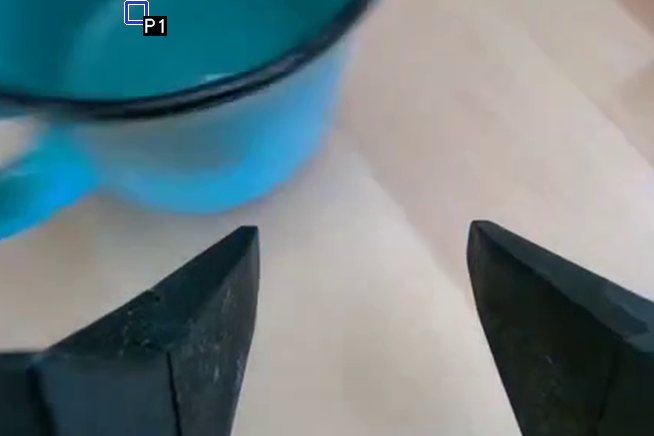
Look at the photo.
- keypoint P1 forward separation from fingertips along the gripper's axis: 3.8 inches
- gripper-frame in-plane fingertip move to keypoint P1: Left 3.1 inches, then up 1.7 inches
